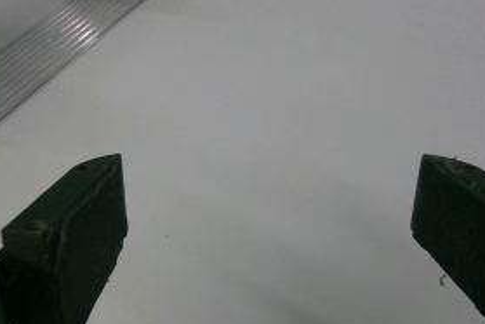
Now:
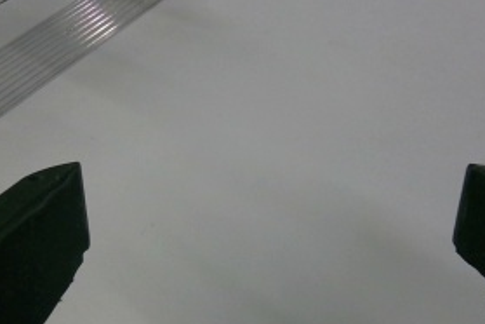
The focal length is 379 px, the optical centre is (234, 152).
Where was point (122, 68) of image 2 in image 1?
[114, 70]
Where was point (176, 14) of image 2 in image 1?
[167, 9]
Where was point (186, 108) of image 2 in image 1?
[188, 106]
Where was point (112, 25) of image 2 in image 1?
[98, 27]
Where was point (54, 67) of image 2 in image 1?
[41, 76]
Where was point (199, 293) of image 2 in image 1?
[224, 315]
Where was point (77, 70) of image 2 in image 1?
[65, 77]
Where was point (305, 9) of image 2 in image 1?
out of view
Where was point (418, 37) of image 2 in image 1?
[436, 3]
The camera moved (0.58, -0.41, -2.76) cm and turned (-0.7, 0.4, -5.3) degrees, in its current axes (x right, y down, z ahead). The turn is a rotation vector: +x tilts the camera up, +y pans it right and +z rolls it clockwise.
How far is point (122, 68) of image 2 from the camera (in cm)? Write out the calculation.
Same point in image 1: (114, 70)
Lens distortion: small
With the camera's turn undone = (114, 70) rotated by (0.7, -0.4, 5.3) degrees = (119, 54)
Shift in y = 54 - 68 = -14 px
Pixels from centre = 54 - 152 = -98 px
Depth = (focal length × move down - pixels from centre × move ahead) / shift = (379 × (-0.41) - (-98) × (-2.76)) / (-14) = (-155.39 - 270.48) / (-14) = -425.87 / (-14) = 30.4 cm
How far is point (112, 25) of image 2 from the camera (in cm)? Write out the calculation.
Same point in image 1: (98, 27)
Lens distortion: small
With the camera's turn undone = (98, 27) rotated by (0.7, -0.4, 5.3) degrees = (107, 9)
Shift in y = 9 - 25 = -16 px
Pixels from centre = 9 - 152 = -143 px
Depth = (focal length × move down - pixels from centre × move ahead) / shift = (379 × (-0.41) - (-143) × (-2.76)) / (-16) = (-155.39 - 394.68) / (-16) = -550.07 / (-16) = 34.4 cm
